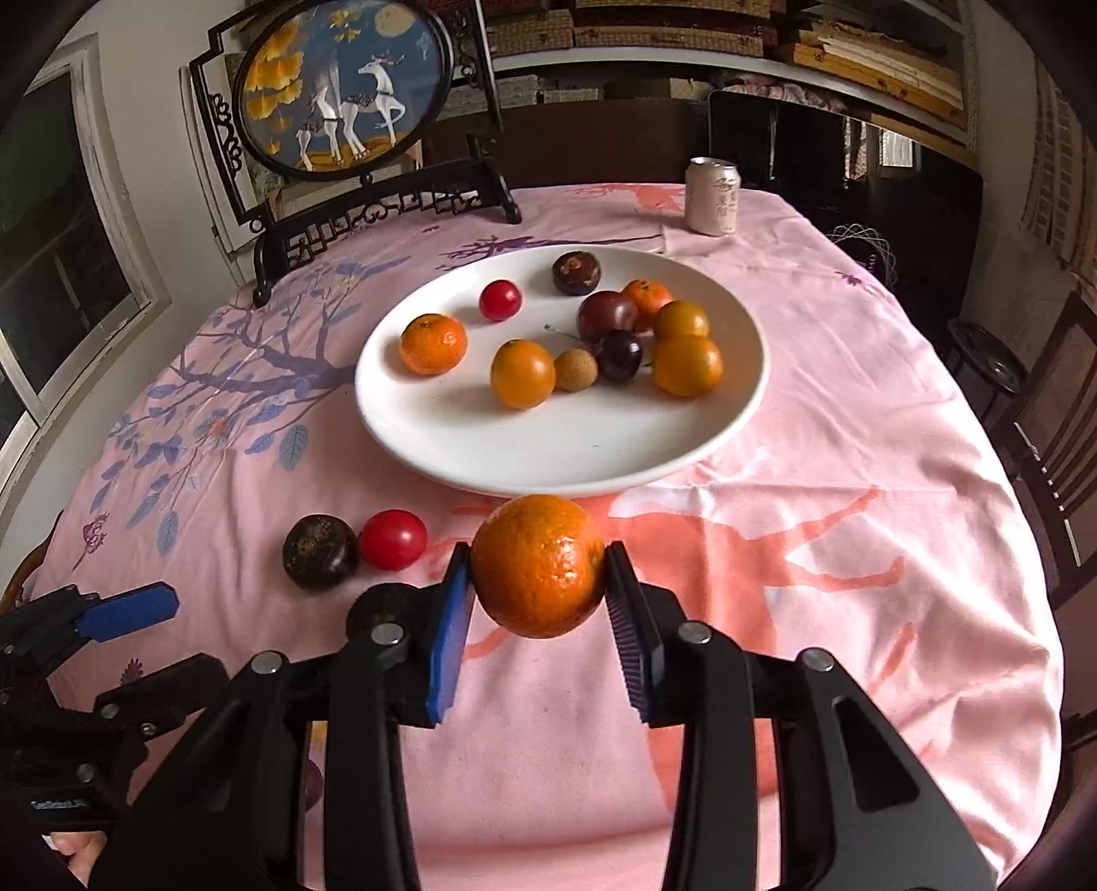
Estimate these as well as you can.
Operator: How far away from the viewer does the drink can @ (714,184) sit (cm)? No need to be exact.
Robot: Approximately 37cm.
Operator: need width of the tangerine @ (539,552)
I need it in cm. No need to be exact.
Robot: That'd be about 4cm.
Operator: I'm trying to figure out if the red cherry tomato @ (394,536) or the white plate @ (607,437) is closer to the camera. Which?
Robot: The red cherry tomato is the nearer one.
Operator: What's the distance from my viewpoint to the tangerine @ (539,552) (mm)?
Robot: The camera is 102mm from the tangerine @ (539,552).
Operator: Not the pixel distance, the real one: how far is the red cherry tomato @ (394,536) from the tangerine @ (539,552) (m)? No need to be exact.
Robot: Roughly 0.10m.
